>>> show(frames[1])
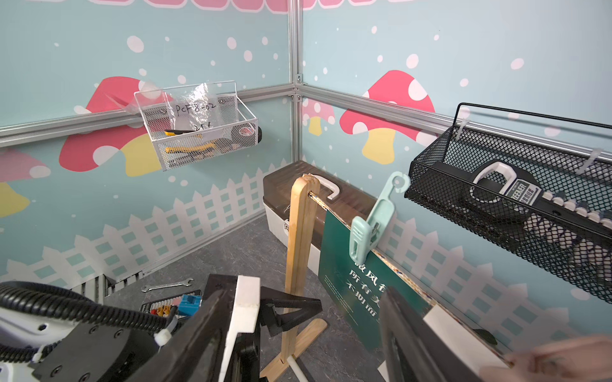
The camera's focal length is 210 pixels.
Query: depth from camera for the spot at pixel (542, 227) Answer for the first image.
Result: Approximately 289 millimetres
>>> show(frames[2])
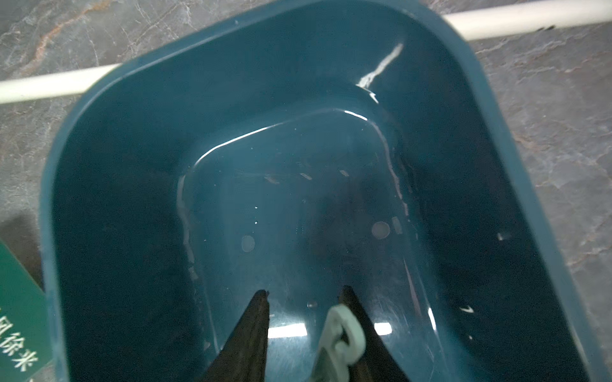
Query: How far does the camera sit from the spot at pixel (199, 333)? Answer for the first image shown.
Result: Approximately 72 millimetres
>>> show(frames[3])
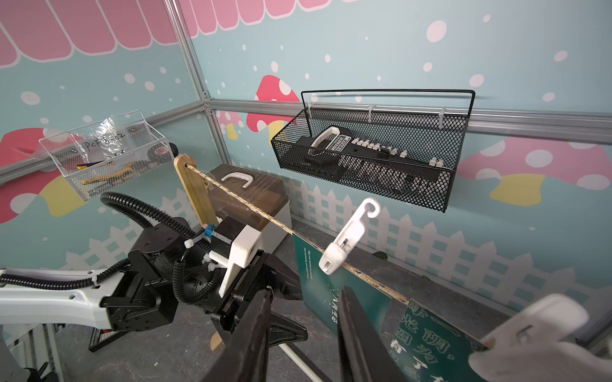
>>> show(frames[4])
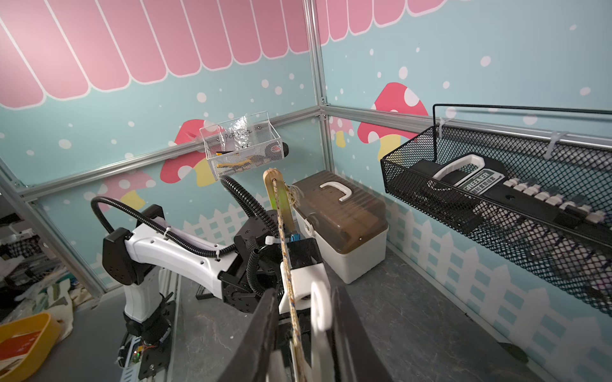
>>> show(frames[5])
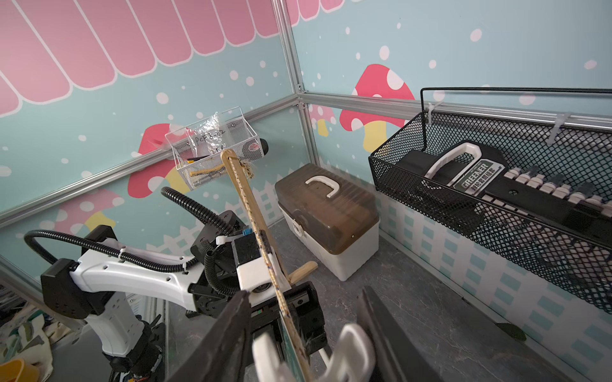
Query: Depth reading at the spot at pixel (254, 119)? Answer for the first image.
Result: Approximately 569 millimetres
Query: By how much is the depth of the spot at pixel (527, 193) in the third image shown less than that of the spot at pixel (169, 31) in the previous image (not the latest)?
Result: 227 millimetres
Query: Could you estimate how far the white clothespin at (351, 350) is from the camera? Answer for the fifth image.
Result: Approximately 71 millimetres
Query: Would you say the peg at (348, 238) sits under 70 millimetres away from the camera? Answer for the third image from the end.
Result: No
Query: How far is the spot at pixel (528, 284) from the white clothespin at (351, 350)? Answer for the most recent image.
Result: Approximately 580 millimetres
